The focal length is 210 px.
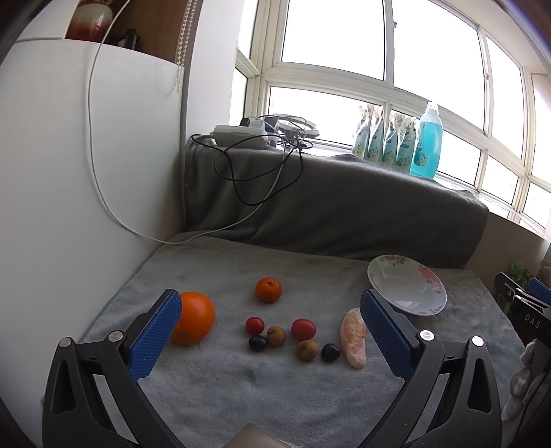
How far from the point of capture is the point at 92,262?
225 mm

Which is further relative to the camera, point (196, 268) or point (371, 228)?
point (371, 228)

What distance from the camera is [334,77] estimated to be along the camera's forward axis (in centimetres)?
88.2

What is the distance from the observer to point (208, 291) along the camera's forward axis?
320mm

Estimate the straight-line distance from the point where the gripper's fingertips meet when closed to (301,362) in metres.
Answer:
0.165

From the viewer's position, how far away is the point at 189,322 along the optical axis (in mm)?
216

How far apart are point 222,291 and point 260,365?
0.142 metres

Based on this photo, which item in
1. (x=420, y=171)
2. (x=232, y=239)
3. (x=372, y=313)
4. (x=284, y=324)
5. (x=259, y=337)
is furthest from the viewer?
(x=420, y=171)

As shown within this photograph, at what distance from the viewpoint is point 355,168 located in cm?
39.8

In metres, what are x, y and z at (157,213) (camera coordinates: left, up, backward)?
(0.233, 0.032, -0.388)

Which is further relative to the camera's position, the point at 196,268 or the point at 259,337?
the point at 196,268

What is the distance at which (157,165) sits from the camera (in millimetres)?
360

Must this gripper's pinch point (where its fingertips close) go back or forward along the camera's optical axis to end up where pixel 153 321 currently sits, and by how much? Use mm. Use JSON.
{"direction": "back", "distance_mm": 56}

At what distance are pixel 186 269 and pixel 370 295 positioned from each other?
1.099 ft

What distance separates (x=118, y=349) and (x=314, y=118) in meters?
1.252

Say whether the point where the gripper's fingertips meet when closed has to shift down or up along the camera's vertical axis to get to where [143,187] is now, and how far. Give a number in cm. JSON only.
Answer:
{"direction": "up", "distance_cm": 11.0}

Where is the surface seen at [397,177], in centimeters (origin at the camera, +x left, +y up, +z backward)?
(-27.3, 11.1, -39.1)

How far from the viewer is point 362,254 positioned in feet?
1.524

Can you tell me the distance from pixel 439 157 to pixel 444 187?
325 millimetres

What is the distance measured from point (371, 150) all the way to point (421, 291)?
1.933ft

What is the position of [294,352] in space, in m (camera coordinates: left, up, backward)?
(-0.030, -0.158, -0.239)

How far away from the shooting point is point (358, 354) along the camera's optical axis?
0.221 metres

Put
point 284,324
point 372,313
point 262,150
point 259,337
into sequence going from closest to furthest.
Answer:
point 372,313
point 259,337
point 284,324
point 262,150

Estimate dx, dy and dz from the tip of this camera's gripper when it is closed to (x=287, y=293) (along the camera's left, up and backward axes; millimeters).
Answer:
(-27, -72, -207)

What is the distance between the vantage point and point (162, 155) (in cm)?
36.9

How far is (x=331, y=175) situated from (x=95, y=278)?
0.461 meters

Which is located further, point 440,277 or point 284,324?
point 440,277
